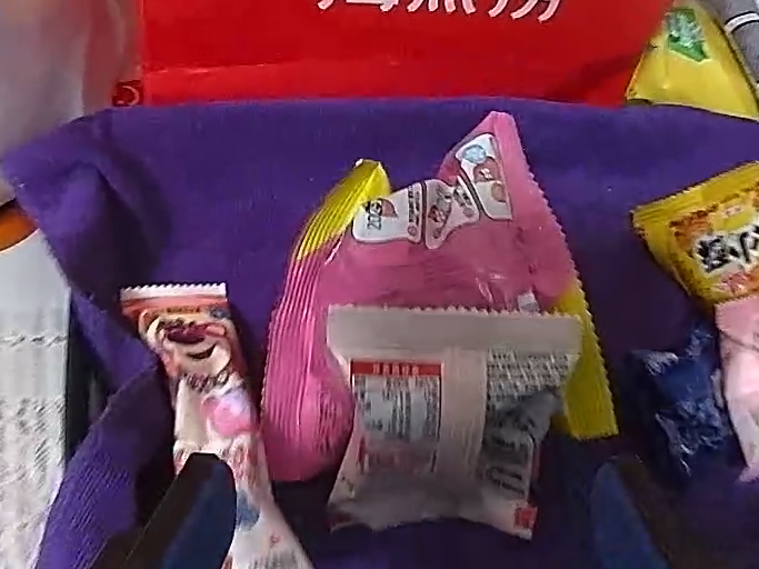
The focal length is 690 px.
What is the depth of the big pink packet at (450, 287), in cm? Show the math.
Physical span ≈ 9.2 cm
Endpoints: (274, 313), (574, 269)
Span in pixels = sqrt((574 - 274)^2 + (313 - 269)^2) = 303 px
Depth = focal length * physical span / span in pixels = 690 * 9.2 / 303 = 21.0 cm
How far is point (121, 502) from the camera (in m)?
0.164
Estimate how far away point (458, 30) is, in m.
0.255
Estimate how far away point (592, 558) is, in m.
0.212
